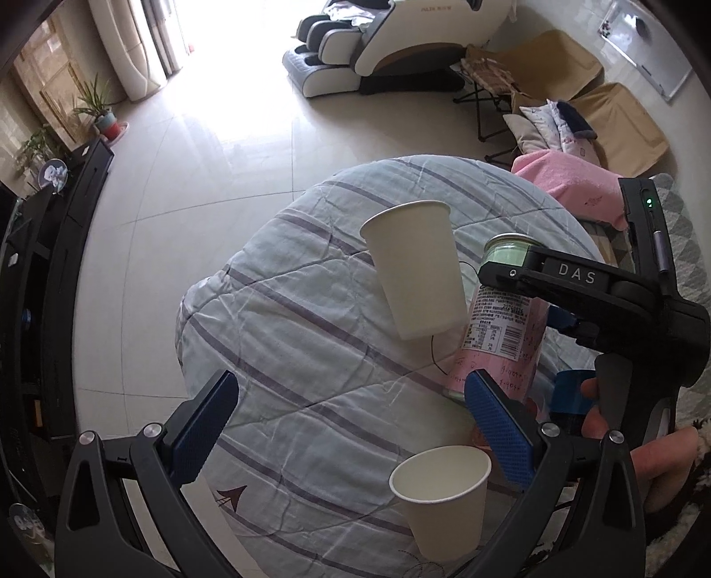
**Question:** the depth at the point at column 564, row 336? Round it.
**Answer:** 23cm

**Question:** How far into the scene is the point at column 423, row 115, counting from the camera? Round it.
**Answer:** 130cm

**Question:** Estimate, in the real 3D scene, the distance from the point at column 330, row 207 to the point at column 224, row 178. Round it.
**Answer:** 106cm

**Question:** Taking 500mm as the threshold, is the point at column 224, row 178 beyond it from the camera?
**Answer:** Yes

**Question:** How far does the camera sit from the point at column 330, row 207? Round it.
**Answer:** 24cm

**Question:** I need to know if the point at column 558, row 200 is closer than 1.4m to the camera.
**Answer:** Yes

